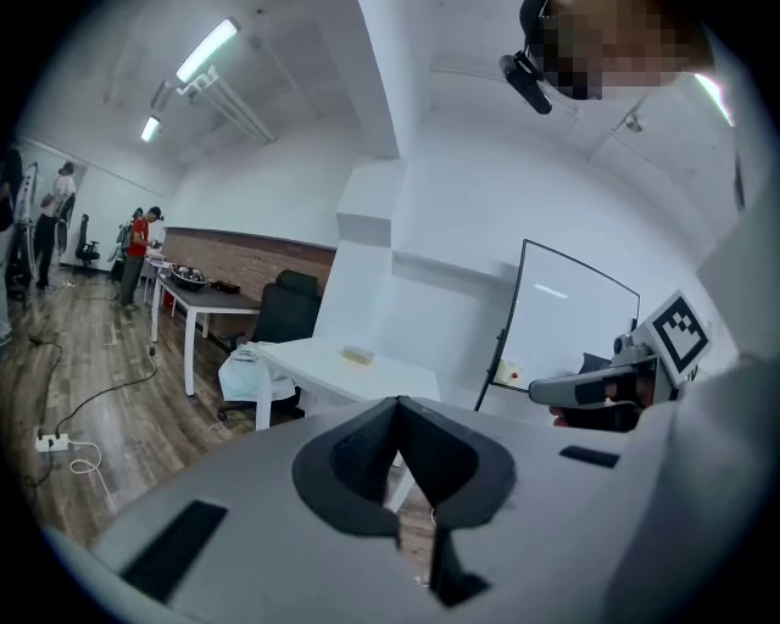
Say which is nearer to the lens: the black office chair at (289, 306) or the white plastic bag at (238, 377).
the white plastic bag
